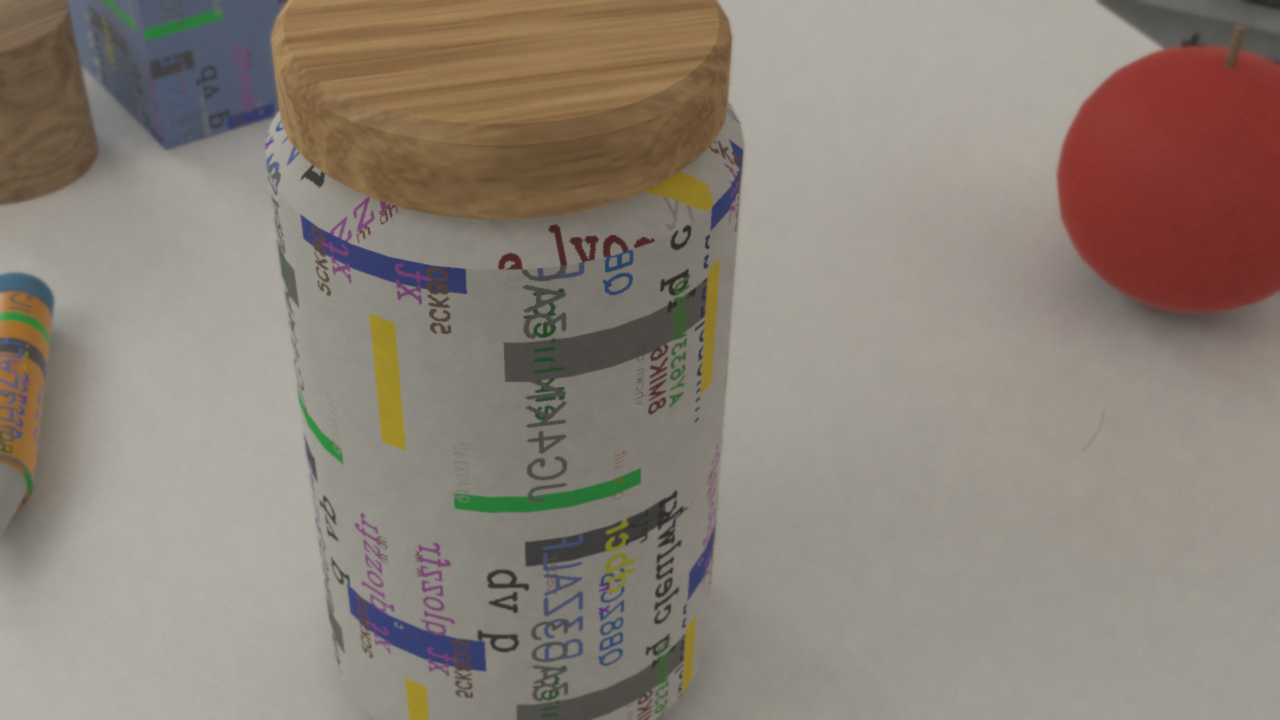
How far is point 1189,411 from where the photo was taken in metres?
0.381

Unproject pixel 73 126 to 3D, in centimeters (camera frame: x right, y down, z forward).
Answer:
(-15.6, -6.4, 44.1)

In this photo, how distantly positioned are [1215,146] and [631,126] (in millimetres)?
205

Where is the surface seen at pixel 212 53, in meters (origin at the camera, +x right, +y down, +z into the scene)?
(-0.121, -0.087, 0.454)

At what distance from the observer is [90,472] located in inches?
13.95

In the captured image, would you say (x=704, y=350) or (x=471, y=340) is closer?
(x=471, y=340)

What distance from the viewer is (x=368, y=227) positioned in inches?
8.83

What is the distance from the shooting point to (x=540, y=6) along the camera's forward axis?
0.787ft

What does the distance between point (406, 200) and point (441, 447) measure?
1.64 inches

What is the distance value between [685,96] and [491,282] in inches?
1.47

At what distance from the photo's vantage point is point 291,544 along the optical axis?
13.32 inches

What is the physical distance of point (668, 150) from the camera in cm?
22.4

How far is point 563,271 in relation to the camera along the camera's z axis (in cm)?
22.2

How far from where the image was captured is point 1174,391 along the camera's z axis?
386 mm

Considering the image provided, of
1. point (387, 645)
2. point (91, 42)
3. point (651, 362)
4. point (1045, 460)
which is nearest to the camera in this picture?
point (651, 362)

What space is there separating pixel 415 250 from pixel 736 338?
7.31 inches

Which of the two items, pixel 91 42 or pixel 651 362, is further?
pixel 91 42
